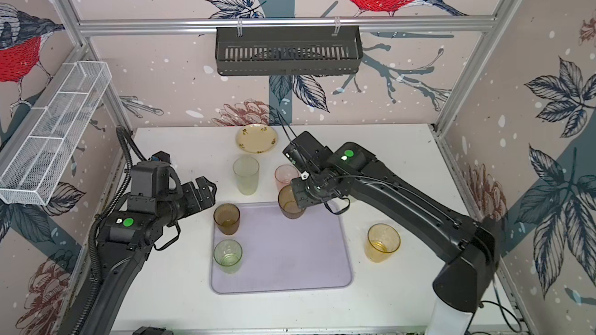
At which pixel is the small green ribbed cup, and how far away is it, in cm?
(227, 252), 90.7 cm
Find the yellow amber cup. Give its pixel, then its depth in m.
(381, 242), 0.929 m
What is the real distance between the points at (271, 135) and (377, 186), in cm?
72.4
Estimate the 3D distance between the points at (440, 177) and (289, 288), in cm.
62.9
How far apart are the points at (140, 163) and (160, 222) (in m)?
0.118
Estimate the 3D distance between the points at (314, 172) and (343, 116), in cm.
67.3
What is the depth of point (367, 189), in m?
0.522
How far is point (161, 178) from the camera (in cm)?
57.9
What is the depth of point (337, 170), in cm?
54.4
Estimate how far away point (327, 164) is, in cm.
55.4
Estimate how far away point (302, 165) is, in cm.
62.5
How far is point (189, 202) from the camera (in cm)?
67.4
